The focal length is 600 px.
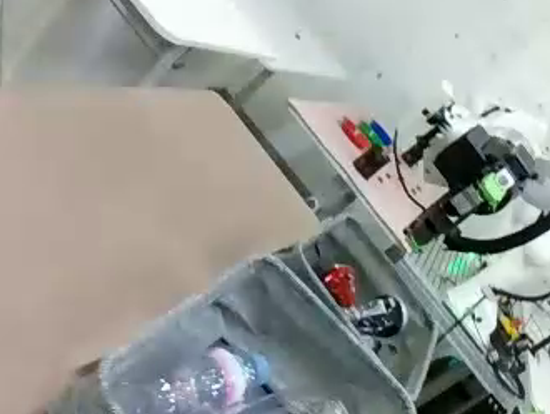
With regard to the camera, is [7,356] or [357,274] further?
[357,274]

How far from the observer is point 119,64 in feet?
5.01

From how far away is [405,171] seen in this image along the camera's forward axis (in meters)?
2.42

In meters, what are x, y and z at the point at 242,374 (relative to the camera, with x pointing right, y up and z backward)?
(-0.028, -0.136, -0.481)

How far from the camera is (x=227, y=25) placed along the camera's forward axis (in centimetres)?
144.0

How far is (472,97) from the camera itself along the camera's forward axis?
326.9cm

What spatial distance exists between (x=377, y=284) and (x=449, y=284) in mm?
1143

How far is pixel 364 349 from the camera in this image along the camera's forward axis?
1.857 ft

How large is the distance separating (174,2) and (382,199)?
977mm

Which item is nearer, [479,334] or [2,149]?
[2,149]

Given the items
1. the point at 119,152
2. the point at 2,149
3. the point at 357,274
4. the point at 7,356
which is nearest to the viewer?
the point at 7,356

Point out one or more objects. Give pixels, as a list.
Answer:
- basket (400, 353)
- red can (340, 281)

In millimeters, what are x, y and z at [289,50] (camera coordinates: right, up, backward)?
(48, 590, -2239)

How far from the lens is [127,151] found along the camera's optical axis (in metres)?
0.70

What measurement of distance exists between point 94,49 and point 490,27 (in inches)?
95.00

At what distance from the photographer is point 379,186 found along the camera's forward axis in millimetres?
2000

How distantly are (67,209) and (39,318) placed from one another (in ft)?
0.45

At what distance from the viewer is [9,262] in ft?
1.48
